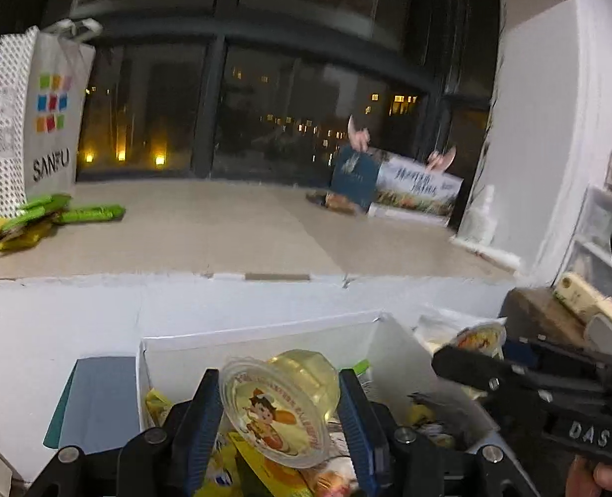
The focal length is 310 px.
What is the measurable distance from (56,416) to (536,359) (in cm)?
60.9

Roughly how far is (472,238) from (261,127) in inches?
25.48

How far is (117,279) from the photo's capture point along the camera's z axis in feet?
0.988

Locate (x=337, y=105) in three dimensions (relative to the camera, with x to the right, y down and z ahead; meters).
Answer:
(0.100, -0.435, 0.851)

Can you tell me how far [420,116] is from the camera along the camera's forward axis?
0.944 m

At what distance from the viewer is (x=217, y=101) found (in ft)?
2.375

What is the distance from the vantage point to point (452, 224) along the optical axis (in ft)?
2.797

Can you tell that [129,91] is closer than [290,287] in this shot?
No

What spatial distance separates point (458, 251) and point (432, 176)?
21.9 centimetres

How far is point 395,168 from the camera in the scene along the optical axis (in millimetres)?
708

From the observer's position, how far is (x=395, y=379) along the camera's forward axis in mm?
330

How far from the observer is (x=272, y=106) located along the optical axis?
0.797 m

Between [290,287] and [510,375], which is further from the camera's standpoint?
[290,287]

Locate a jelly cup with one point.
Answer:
(282, 403)

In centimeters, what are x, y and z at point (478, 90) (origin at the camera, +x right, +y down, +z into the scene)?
(56.4, -53.9, 78.2)

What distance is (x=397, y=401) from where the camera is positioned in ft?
1.054

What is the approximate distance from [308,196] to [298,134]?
0.226 m

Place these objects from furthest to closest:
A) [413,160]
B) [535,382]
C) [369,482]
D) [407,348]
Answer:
1. [413,160]
2. [407,348]
3. [535,382]
4. [369,482]
